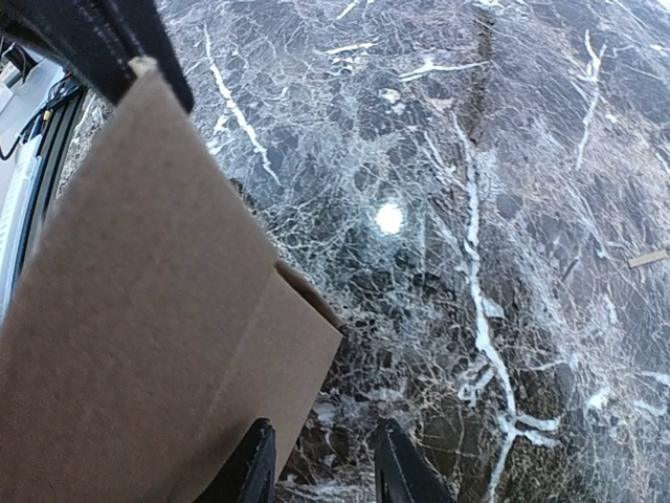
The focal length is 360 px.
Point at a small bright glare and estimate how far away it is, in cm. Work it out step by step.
Position in the image: (389, 215)
Edges: (376, 219), (402, 219)
Span in pixels = 402 - 376 = 26 px
Actual span ≈ 1.4 cm
Depth = focal length * actual span / span in pixels = 360 * 1.4 / 26 = 19.4 cm
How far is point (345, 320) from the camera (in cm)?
17.9
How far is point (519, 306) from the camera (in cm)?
15.9
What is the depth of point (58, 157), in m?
0.323
